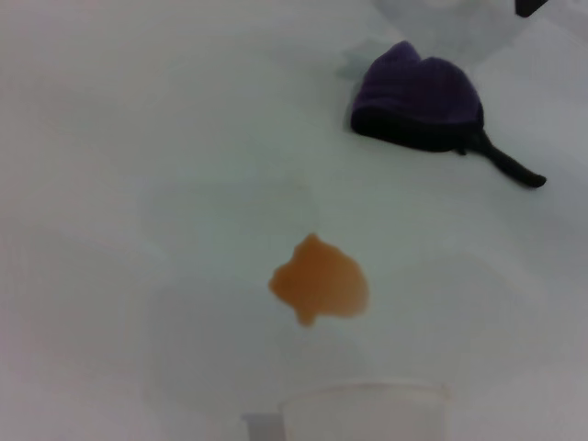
does the spot located at (319,280) exceed 50 cm in distance from the camera

no

what is distance of the spot located at (418,95) to the camera
Give it in cm. Round it.

39 cm

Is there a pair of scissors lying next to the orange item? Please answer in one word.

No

Has the spot at (192,317) got more than 60 cm of space between it and the camera?

no

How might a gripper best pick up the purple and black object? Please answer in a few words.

Grasp it gently by its soft purple part

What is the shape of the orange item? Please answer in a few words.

Irregular, with several pointed projections

